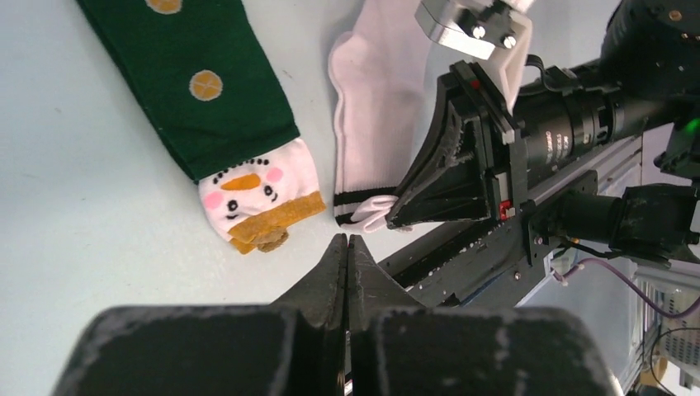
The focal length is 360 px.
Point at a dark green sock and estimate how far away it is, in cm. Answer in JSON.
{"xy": [181, 43], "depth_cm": 19.3}
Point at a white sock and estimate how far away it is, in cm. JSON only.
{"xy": [377, 58], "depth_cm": 28.0}
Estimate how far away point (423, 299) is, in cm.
35.4
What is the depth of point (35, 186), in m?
0.177
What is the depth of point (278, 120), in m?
0.225
